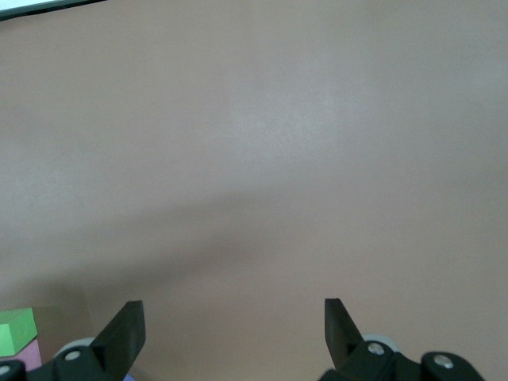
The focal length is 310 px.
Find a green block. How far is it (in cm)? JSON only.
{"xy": [18, 331], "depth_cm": 56.3}
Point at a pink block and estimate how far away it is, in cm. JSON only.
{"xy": [28, 355], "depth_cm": 58.7}
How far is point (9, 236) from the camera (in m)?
0.596
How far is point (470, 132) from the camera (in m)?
0.591
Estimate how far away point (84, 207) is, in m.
0.594
